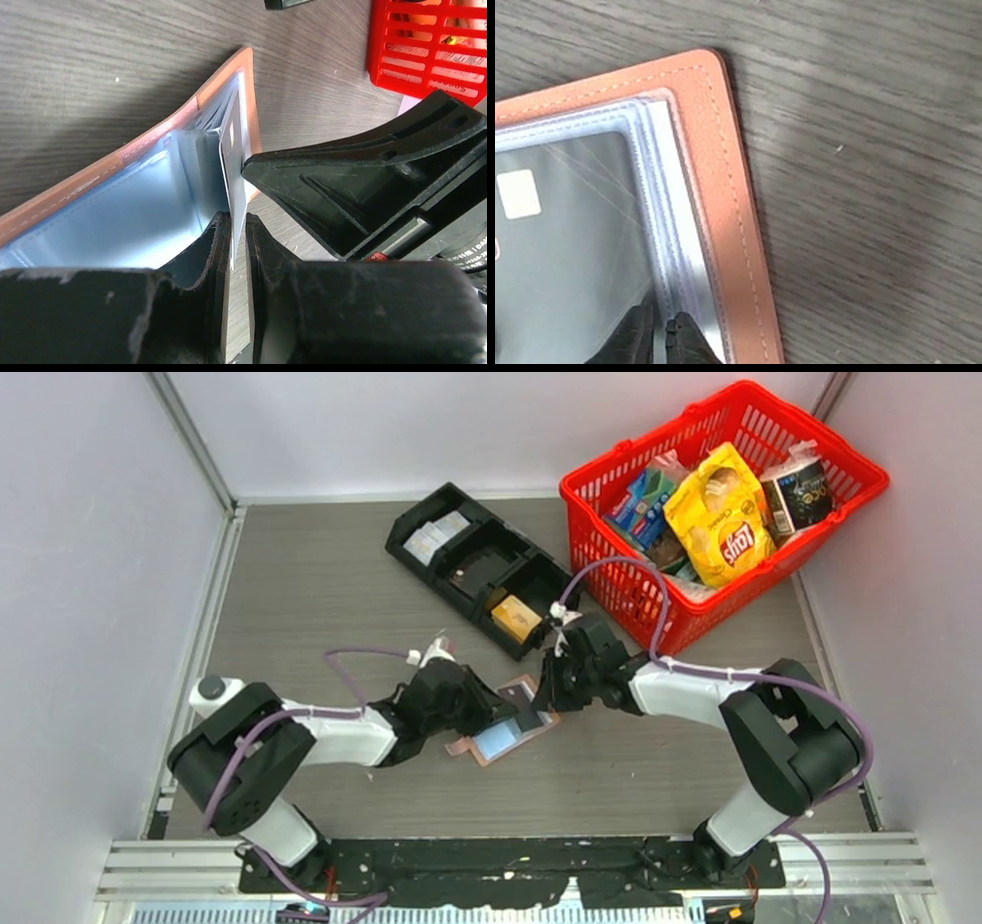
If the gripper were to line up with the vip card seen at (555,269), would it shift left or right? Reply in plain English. The vip card seen at (555,269)? left.
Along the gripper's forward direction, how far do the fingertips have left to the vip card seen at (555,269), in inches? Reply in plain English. Estimated 0.4 inches.
